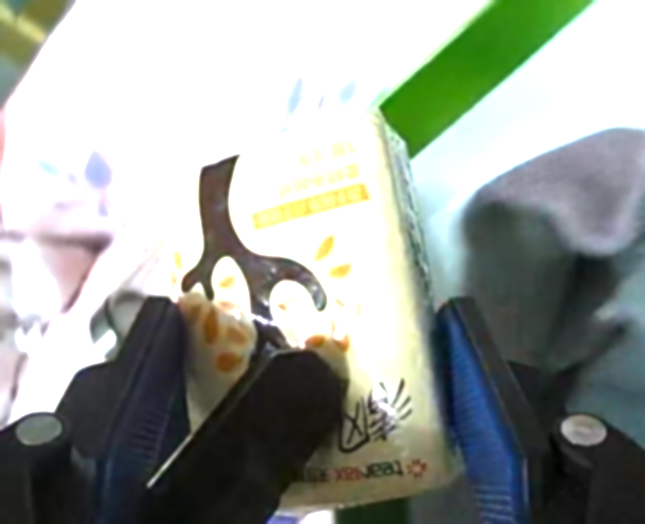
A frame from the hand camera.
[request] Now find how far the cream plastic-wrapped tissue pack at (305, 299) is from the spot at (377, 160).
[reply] 0.028 m.
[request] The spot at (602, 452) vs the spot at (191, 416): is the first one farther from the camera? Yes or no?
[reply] No.
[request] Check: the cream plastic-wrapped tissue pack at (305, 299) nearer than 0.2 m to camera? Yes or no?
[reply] Yes.
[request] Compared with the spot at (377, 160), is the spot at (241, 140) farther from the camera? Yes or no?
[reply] Yes.
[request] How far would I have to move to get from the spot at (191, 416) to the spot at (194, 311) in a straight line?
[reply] 0.021 m.
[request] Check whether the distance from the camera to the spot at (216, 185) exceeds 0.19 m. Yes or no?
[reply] No.
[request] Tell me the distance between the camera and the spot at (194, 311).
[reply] 0.118 m.
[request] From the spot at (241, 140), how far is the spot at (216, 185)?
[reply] 0.443 m.
